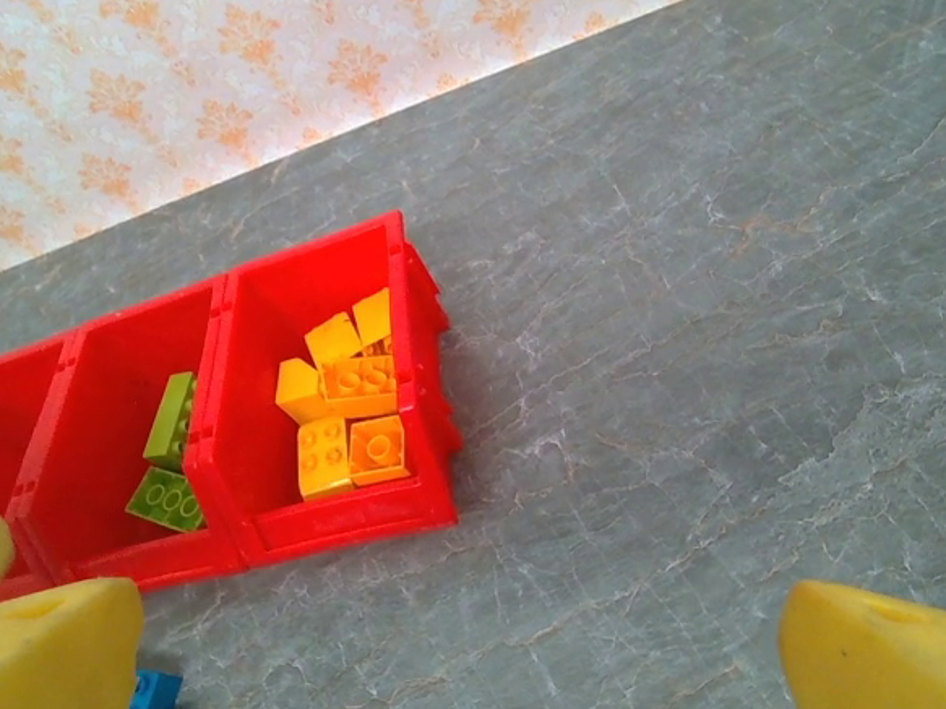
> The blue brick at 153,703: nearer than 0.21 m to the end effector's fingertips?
No
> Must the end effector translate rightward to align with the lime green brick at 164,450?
No
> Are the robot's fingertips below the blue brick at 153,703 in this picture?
No.
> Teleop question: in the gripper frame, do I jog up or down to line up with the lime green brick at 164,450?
It's down in the gripper's frame.
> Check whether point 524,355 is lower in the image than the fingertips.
No.
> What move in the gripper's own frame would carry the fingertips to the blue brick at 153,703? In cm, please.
Go 16.3 cm left, 23.0 cm down and 15.4 cm forward.
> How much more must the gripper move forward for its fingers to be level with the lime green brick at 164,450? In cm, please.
26.9 cm more.
